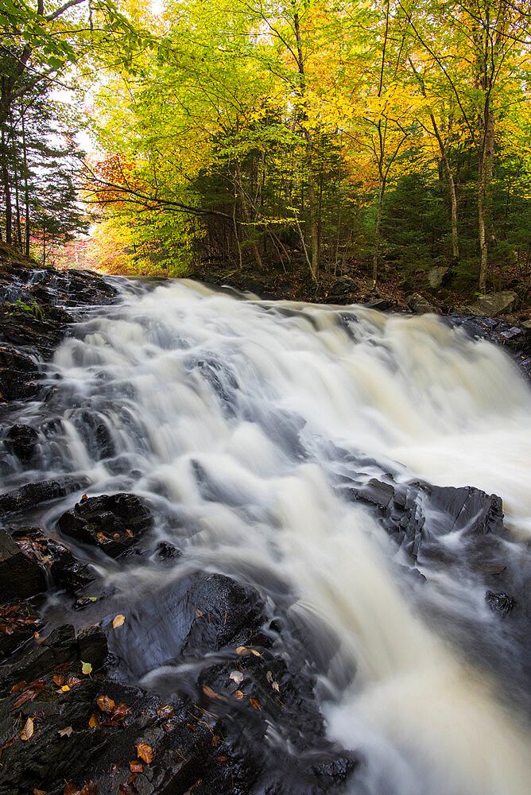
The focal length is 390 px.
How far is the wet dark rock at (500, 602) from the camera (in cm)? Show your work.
Opposite edges: (486, 594), (512, 610)
Real size ≈ 23.9 cm
Size in the image = sqrt((512 - 486)^2 + (610 - 594)^2) = 31 px
Depth = focal length * real size / size in the image = 390 * 23.9 / 31 = 300.7 cm
